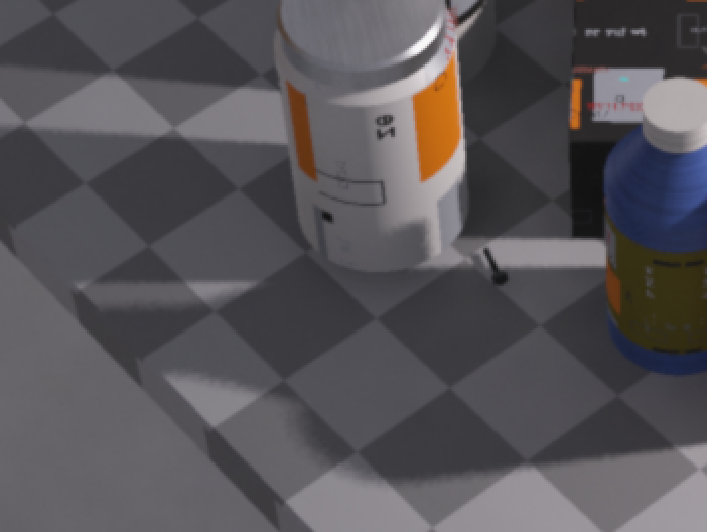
Input: how about the jar at [371, 109], is it farther than 2 m from the camera
Output: no
Input: how about the spot at pixel [685, 53], is it farther than 0.9 m from the camera
Output: yes
Input: how about the spot at pixel [625, 19], is it farther than 2.8 m from the camera
Output: no
